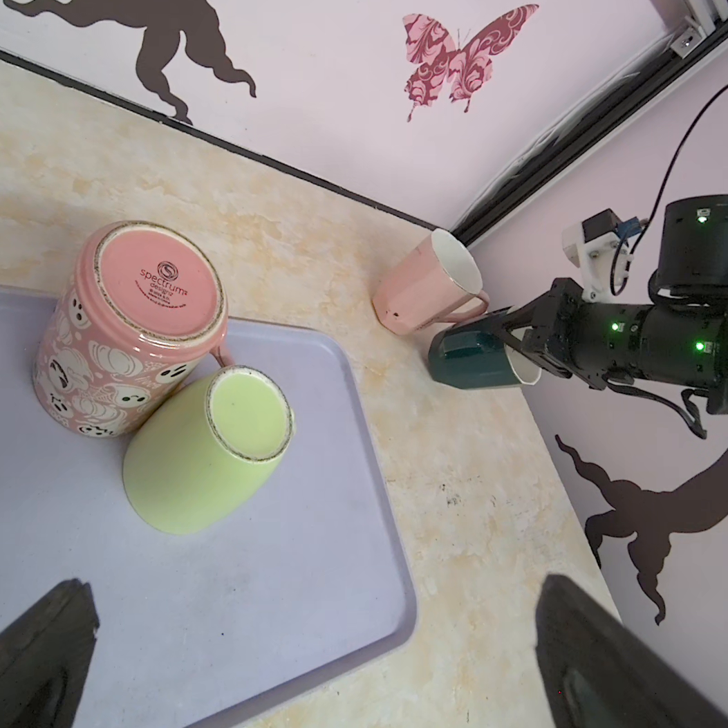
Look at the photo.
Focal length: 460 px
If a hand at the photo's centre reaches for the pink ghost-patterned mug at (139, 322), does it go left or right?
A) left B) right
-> A) left
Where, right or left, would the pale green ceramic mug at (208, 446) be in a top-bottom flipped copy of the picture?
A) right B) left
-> B) left
